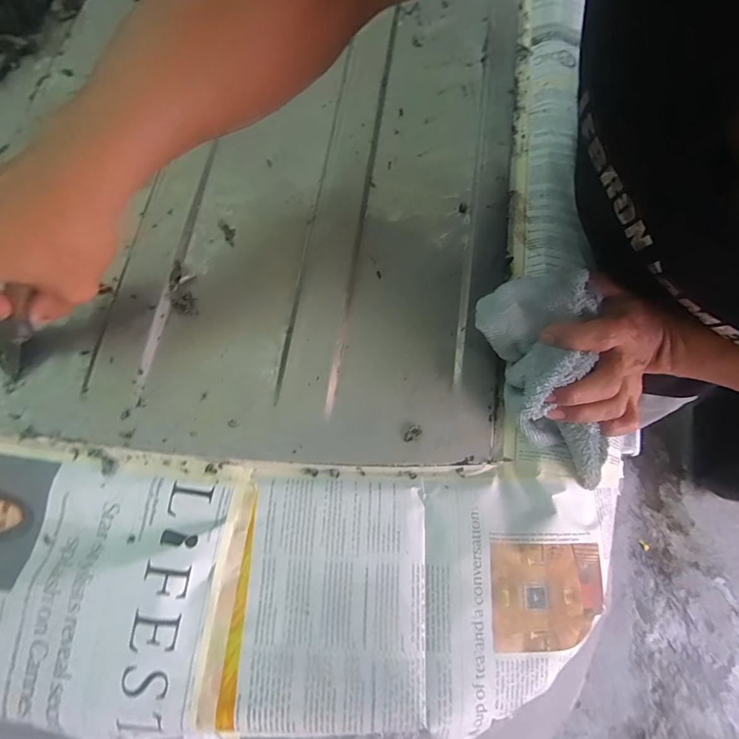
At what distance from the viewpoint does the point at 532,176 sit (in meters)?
0.418

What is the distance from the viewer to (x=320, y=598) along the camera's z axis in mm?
290

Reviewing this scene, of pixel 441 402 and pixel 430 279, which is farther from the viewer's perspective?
pixel 430 279

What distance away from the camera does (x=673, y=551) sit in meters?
1.713

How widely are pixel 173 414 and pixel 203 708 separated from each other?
0.208 m

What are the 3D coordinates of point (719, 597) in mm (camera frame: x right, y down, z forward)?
(1461, 952, 1658)

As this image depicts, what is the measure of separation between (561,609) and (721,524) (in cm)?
207.1

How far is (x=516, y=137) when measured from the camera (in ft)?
1.445

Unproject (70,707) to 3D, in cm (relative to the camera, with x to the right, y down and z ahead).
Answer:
(-20.6, 23.3, 27.3)

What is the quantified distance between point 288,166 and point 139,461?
0.304 m

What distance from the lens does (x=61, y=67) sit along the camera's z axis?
41.8 cm

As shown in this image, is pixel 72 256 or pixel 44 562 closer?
pixel 72 256

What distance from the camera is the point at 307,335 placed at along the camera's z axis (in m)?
0.340

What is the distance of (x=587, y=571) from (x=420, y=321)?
24.3cm

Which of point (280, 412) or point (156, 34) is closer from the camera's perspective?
point (156, 34)

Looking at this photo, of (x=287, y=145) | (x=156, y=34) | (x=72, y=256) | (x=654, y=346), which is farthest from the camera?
(x=287, y=145)

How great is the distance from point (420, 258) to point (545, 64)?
1.003ft

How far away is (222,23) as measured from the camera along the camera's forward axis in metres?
0.224

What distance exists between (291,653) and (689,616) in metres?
2.075

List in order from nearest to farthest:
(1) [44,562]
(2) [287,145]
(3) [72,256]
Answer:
1. (3) [72,256]
2. (1) [44,562]
3. (2) [287,145]

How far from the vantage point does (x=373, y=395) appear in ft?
1.103

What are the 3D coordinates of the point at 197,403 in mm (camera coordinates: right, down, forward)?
(-141, 28, 325)

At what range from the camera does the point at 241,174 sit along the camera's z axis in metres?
0.387
